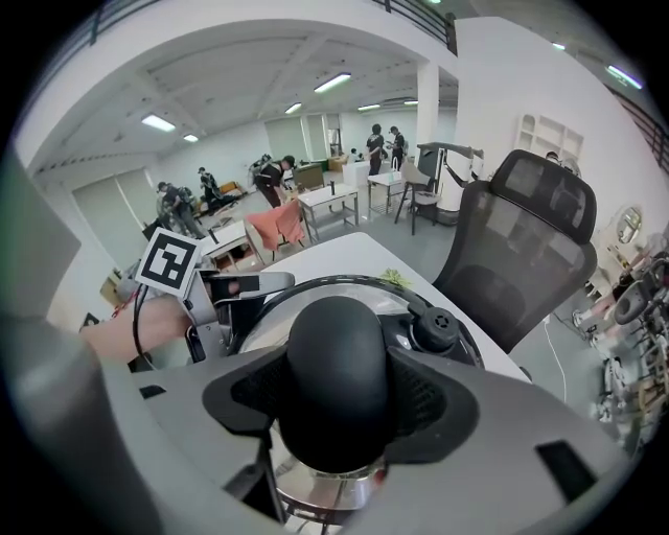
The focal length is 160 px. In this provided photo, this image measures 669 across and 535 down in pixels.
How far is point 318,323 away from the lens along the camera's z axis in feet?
0.331

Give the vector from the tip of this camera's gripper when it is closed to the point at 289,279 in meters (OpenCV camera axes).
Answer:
(-0.063, -0.039, 0.103)

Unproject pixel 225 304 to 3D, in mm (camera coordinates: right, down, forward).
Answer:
(-143, 44, 169)

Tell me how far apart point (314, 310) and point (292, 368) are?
4.0 centimetres

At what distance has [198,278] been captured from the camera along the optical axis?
0.420 ft

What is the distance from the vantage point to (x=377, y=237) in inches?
77.47

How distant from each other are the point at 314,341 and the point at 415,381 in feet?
0.211

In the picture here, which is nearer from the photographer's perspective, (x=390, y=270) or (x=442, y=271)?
(x=390, y=270)

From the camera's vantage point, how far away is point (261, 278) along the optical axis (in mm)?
189

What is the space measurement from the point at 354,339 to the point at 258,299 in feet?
0.514

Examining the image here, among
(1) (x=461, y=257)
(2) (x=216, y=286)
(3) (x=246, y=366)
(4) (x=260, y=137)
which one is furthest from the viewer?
(4) (x=260, y=137)

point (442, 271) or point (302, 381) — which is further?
point (442, 271)

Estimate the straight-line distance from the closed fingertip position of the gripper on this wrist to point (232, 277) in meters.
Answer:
0.145

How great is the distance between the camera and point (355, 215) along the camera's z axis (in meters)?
2.172

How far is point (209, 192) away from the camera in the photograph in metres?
3.711

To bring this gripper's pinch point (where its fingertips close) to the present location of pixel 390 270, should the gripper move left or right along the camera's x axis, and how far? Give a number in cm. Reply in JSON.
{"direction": "right", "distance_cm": 14.2}

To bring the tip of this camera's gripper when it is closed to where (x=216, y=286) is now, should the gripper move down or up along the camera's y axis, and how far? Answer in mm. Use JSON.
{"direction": "up", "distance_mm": 33}

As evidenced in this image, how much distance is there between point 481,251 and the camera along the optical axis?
1.505 feet

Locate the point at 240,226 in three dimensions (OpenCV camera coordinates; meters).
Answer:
(-1.082, -0.475, 1.532)

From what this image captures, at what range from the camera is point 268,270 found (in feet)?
1.884

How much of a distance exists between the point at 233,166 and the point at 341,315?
20.645 feet

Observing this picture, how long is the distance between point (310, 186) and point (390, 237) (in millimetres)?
3238

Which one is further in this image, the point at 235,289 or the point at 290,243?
the point at 290,243

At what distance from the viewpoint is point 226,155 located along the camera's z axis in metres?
3.734

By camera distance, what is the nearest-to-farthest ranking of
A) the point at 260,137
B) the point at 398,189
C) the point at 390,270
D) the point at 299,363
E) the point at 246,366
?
1. the point at 246,366
2. the point at 299,363
3. the point at 390,270
4. the point at 398,189
5. the point at 260,137

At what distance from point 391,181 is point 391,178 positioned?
0.086 meters

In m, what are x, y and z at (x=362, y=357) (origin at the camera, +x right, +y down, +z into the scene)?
(0.013, 0.053, 0.087)
